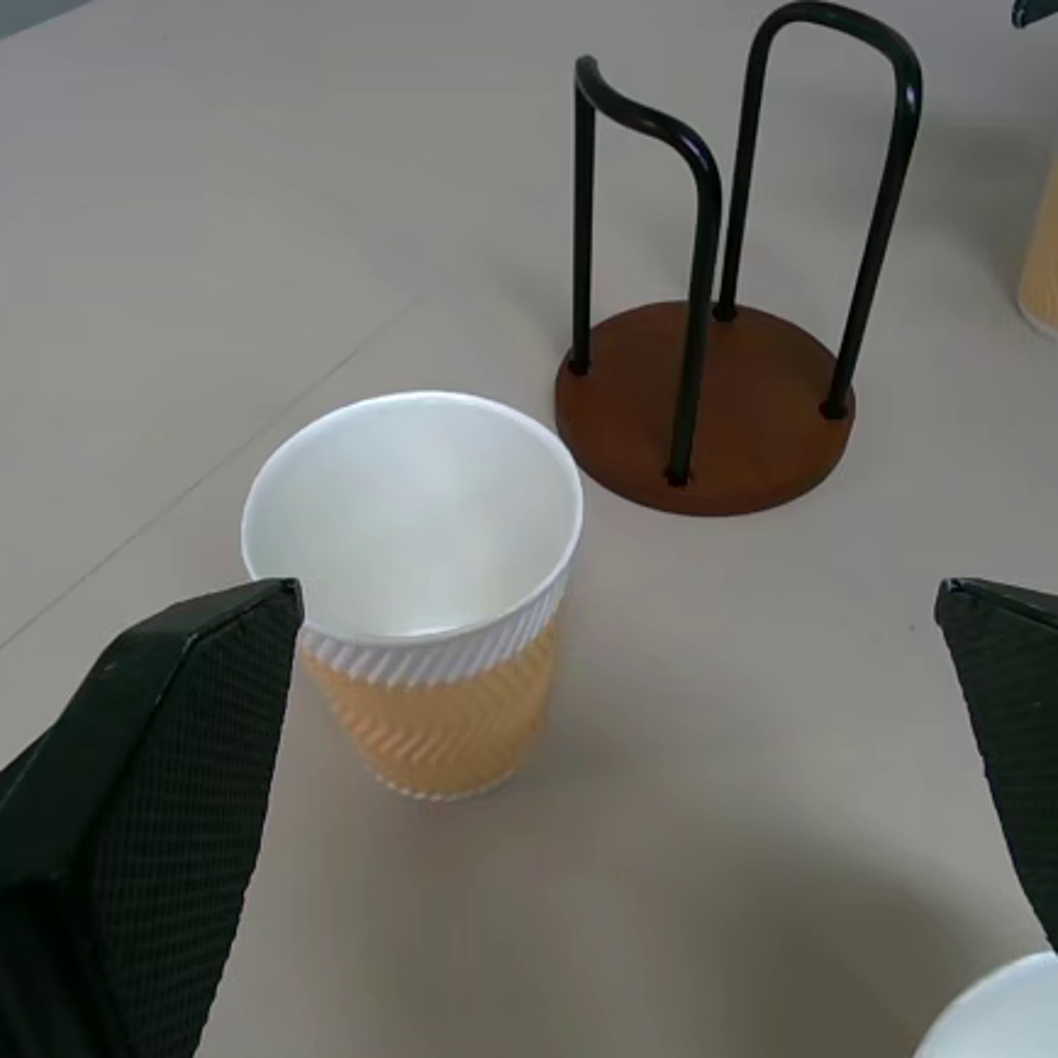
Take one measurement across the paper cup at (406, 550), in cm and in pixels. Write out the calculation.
Physical size: about 9.1 cm
Opposite edges: (367, 762), (436, 393)
Apparent size = sqrt((436 - 367)^2 + (762 - 393)^2) = 375 px
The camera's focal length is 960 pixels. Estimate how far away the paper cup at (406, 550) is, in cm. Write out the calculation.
Depth = focal length * physical size / apparent size = 960 * 9.1 / 375 = 23.3 cm
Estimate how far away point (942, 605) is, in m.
0.105
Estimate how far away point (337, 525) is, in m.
0.231
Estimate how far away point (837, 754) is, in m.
0.258
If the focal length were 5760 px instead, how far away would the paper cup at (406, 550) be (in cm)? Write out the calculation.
Depth = focal length * physical size / apparent size = 5760 * 9.1 / 375 = 139.8 cm
